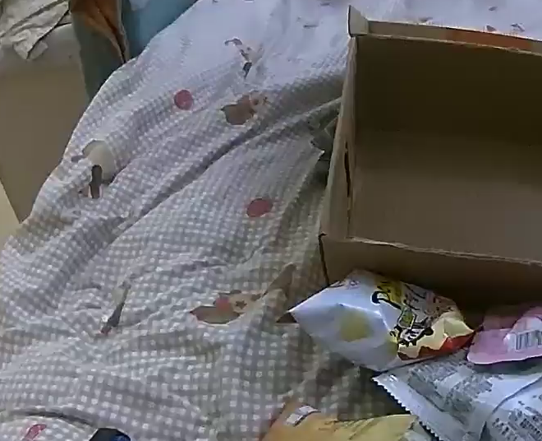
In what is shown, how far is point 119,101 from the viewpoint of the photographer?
521 millimetres

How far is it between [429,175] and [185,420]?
276mm

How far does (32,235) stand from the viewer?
0.42 metres

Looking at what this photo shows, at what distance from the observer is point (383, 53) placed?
37.5 cm

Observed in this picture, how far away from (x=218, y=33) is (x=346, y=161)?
0.38 m

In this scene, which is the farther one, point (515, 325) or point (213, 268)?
point (213, 268)

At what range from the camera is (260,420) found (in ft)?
0.90

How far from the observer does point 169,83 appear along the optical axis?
54.5 centimetres

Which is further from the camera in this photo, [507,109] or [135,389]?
[507,109]

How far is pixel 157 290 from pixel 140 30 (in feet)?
1.12

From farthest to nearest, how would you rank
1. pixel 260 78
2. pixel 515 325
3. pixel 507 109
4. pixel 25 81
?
1. pixel 25 81
2. pixel 260 78
3. pixel 507 109
4. pixel 515 325

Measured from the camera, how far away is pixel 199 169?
0.49 m

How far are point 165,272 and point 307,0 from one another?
0.80 metres

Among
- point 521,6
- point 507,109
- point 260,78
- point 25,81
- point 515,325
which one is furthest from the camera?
point 521,6

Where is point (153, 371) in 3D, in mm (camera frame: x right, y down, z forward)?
(-78, 95, 314)

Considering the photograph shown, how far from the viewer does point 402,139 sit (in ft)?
1.44

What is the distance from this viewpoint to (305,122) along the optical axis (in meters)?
0.54

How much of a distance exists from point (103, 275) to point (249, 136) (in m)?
0.21

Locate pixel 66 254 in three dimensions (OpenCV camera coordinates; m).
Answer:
(-0.173, 0.024, 0.403)

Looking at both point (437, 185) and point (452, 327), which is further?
point (437, 185)

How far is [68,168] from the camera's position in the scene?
45.7 cm

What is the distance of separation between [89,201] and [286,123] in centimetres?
21.9

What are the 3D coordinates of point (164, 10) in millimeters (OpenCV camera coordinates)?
(-154, -293, 654)
